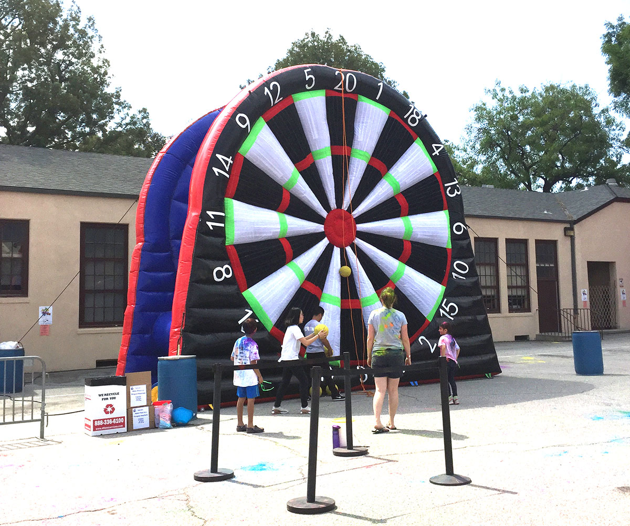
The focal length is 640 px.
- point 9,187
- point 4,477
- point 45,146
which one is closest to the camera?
point 4,477

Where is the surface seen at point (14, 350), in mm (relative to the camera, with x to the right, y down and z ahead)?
(-5876, 1712, 12477)

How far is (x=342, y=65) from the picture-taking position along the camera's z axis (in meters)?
33.3

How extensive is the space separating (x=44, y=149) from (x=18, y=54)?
46.8 feet

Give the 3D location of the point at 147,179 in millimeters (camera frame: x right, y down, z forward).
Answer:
(-3003, -1490, 11406)

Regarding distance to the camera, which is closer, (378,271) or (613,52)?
(378,271)

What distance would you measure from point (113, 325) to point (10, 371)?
4.13 metres

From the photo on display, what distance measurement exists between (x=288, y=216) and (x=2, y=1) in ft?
89.1

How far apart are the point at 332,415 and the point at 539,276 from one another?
17.1 meters

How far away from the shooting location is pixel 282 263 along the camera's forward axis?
10508 millimetres

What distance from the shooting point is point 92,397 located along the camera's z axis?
778 centimetres

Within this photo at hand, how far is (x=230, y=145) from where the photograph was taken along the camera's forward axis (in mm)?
9930

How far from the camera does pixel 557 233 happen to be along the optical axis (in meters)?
24.0

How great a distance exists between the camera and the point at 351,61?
1324 inches

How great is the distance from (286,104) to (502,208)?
15053mm

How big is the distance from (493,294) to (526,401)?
13.7 m

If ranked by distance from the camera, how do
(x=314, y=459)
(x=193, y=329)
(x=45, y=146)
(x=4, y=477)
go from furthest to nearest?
(x=45, y=146) > (x=193, y=329) > (x=4, y=477) > (x=314, y=459)

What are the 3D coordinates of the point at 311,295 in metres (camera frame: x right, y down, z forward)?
(-0.07, 0.55, 10.74)

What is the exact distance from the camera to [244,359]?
318 inches

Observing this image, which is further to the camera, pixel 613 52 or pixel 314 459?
pixel 613 52

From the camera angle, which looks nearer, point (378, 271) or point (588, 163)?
point (378, 271)

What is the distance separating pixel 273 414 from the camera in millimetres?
9117

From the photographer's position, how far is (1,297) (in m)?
14.7
